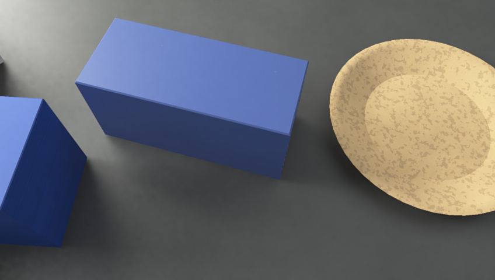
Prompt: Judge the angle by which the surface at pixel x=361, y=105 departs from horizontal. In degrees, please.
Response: 22

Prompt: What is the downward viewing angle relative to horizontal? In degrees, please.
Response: 61

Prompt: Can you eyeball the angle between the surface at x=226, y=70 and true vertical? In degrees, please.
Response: 90

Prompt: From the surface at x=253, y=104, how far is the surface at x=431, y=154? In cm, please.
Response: 14.0

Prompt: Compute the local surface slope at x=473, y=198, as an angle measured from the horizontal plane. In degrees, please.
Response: 24

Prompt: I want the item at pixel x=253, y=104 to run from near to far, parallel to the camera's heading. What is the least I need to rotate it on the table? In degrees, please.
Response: 77

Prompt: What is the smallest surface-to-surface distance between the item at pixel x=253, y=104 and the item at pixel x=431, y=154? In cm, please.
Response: 2.2

